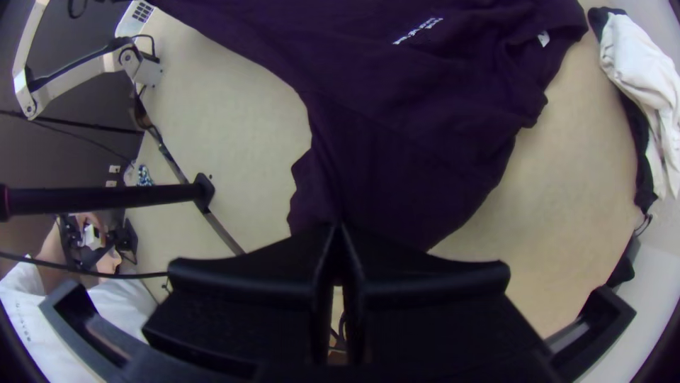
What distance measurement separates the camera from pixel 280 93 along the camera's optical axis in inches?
12.21

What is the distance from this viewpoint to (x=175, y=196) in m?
0.287

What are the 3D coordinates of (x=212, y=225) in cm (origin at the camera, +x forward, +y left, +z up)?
(34.1, 20.5, -10.0)

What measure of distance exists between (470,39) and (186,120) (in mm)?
449

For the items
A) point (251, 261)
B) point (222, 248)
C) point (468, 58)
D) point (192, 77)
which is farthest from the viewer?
point (192, 77)

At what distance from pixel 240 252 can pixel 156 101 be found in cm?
37.6

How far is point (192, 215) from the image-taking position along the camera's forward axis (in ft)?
1.169

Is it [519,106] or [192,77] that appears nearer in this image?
[519,106]

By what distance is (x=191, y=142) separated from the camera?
14.21 inches

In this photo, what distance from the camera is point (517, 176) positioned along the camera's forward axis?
0.223 m

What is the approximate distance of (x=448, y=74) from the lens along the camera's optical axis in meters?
0.220

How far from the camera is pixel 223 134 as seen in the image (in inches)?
13.30

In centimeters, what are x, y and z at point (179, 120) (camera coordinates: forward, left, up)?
(37.5, 29.8, 7.7)

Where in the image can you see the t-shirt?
[418,128]

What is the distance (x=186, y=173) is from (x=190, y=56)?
0.228 metres

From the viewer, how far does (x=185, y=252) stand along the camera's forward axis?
0.364 m

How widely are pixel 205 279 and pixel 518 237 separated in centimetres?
30.4

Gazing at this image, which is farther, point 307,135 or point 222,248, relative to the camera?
point 222,248
